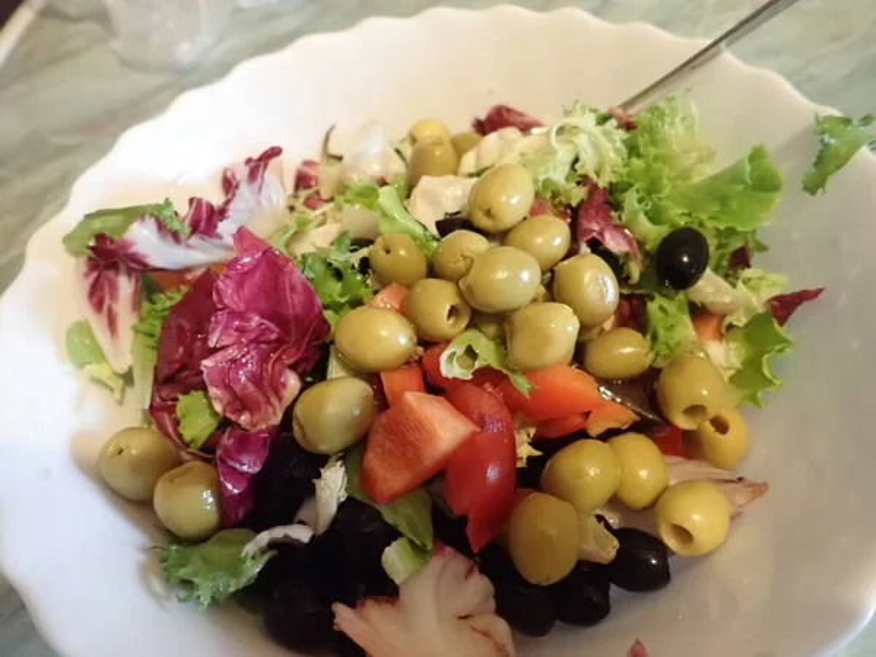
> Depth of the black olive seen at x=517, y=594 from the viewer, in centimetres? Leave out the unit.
28.1
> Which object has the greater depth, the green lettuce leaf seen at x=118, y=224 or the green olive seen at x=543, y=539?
green lettuce leaf
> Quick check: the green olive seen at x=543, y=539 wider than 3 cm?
No.
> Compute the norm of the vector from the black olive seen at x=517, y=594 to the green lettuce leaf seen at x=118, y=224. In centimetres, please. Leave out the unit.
14.3
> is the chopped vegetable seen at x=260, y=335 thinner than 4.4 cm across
Yes.
